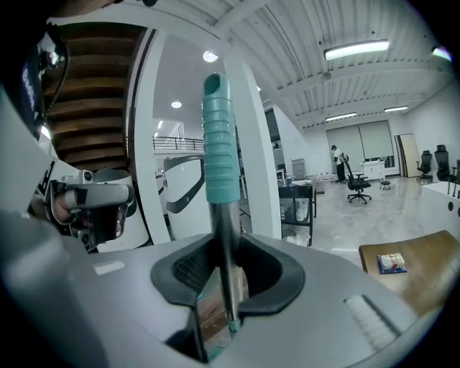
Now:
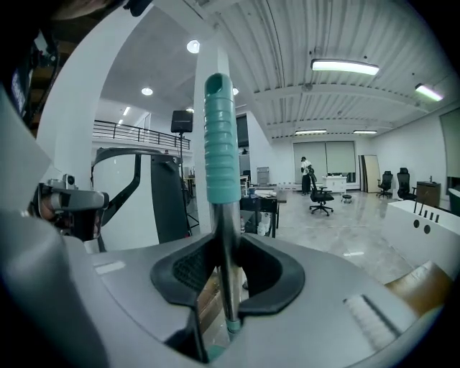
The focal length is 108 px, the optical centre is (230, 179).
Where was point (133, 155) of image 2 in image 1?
[198, 160]
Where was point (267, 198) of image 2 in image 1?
[303, 185]
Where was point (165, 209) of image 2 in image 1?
hidden
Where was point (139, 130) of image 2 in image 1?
[175, 139]
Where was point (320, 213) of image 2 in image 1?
[358, 201]
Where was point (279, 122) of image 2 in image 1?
[308, 112]
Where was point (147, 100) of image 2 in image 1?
[178, 112]
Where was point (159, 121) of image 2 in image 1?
[191, 129]
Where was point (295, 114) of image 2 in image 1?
[322, 102]
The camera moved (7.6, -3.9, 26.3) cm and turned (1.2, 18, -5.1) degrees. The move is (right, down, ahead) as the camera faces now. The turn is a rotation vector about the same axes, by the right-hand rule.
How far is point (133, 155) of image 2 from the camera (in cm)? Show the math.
Same point in image 1: (198, 160)
Lens distortion: too large to triangulate
Estimated depth ≈ 55.6 cm
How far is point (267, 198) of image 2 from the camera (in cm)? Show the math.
Same point in image 1: (303, 185)
Lens distortion: too large to triangulate
Estimated depth ≈ 112.2 cm
